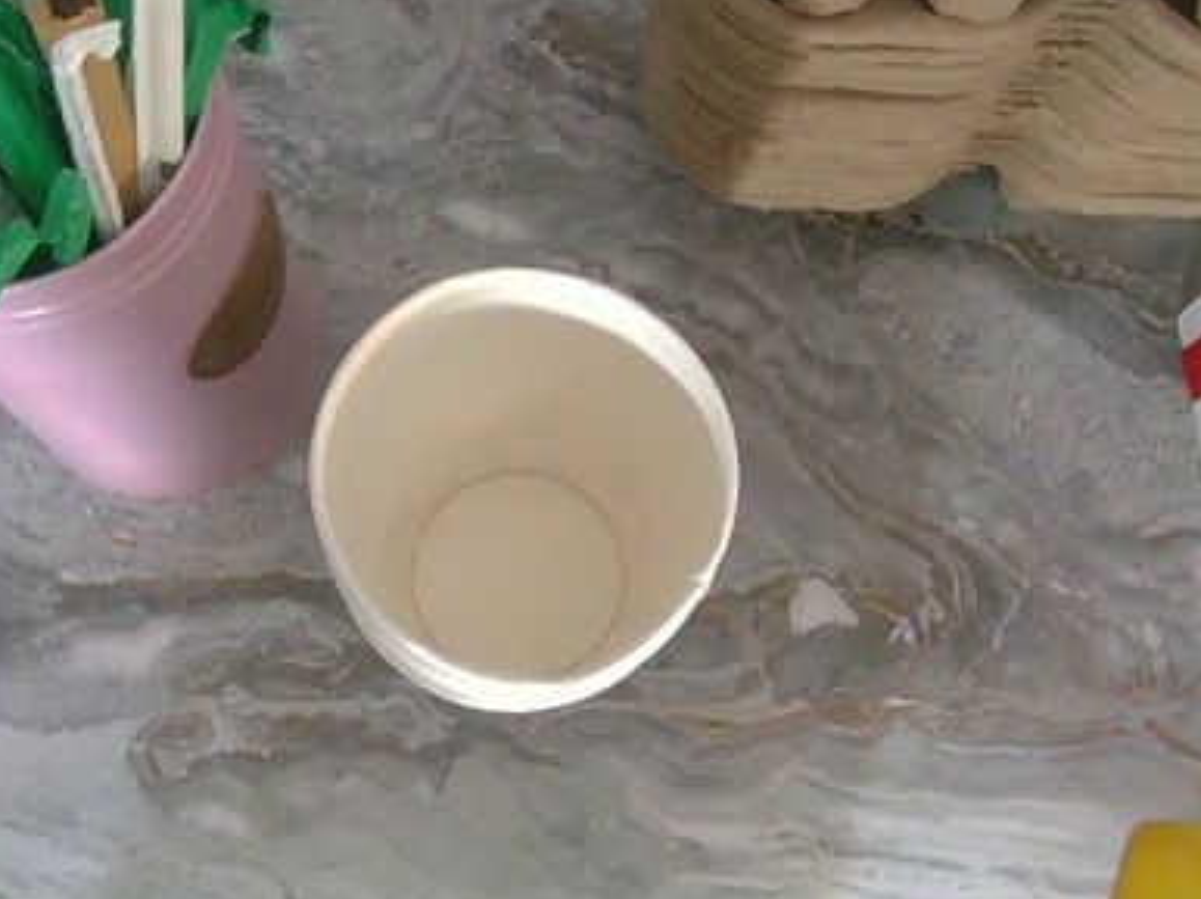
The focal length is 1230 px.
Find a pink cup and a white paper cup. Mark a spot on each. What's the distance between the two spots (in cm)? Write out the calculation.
Pink cup: at (160, 359), depth ≈ 32.4 cm
White paper cup: at (527, 440), depth ≈ 33.5 cm
Difference across the image ≈ 10.0 cm
Depth difference = 33.5 − 32.4 = 1.1 cm
Total distance = √(difference across the image² + depth difference²) = √(10.0² + 1.1²) = 10.1 cm
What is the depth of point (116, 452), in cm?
37.7
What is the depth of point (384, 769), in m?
0.384
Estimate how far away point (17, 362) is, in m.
0.307
